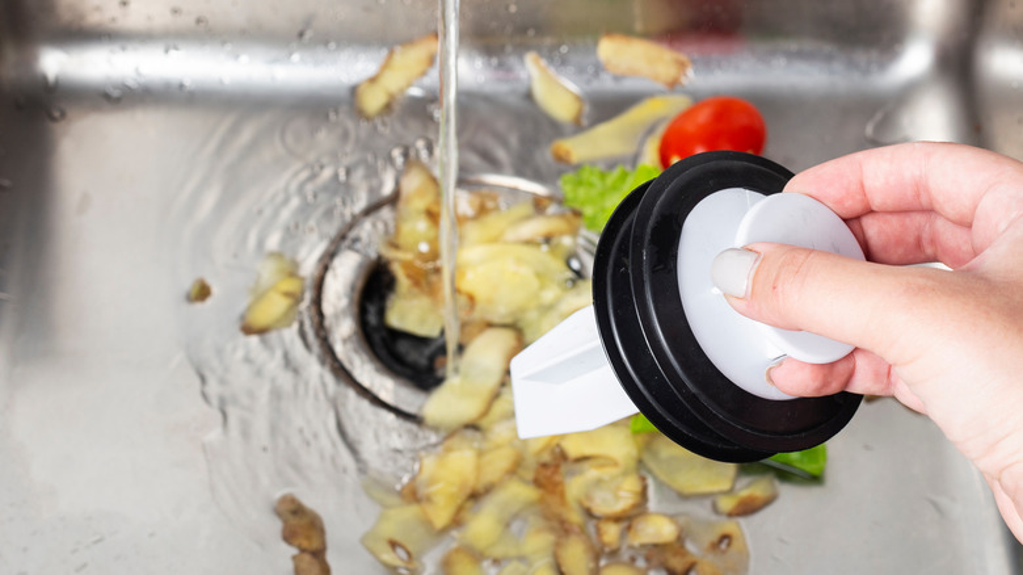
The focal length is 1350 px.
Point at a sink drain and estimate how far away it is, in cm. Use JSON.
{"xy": [366, 301], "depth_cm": 52.9}
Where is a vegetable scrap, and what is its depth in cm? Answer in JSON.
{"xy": [395, 75], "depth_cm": 58.1}
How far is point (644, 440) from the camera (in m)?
0.492
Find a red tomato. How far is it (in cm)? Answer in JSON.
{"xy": [714, 129], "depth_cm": 53.5}
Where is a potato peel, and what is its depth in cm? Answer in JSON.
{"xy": [618, 131], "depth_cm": 57.3}
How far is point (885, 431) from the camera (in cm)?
51.2
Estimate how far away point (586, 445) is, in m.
0.488
